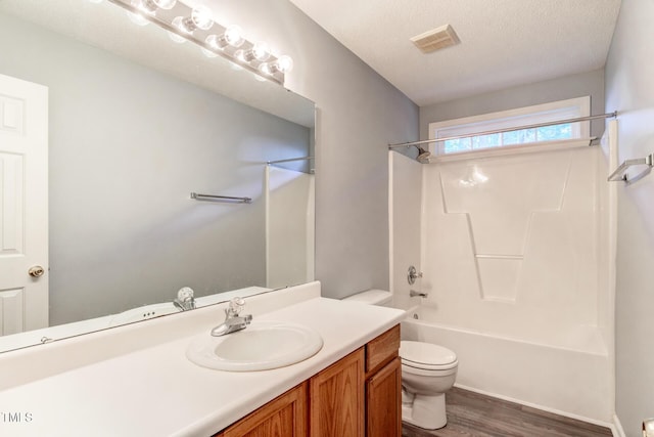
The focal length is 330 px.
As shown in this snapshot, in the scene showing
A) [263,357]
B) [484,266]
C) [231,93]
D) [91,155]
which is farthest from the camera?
[484,266]

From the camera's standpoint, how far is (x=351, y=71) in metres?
2.27

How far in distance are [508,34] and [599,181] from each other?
1375 mm

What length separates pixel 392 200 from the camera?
2.73 m

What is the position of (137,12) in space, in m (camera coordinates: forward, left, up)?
(1.16, 0.67, 0.72)

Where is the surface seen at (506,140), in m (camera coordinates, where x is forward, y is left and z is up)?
(3.02, -1.64, 0.71)

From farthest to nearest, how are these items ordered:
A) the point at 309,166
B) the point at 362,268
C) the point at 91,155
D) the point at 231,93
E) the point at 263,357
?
the point at 362,268
the point at 309,166
the point at 231,93
the point at 263,357
the point at 91,155

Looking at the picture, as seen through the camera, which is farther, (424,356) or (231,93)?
(424,356)

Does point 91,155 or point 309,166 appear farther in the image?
point 309,166

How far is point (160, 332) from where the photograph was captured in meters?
1.13

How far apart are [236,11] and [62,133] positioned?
3.15 ft

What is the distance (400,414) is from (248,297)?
35.7 inches

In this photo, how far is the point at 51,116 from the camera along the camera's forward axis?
942 millimetres

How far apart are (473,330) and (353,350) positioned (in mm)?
1836

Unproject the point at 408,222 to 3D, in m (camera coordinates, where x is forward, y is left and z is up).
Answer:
(3.00, -0.74, -0.04)

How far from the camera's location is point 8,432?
64 cm

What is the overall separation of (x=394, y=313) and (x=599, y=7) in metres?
2.02

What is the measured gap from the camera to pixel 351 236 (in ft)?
7.32

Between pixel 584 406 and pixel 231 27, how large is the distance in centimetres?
292

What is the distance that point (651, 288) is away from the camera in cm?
127

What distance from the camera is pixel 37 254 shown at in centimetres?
93

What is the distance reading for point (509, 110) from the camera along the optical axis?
2.92 meters
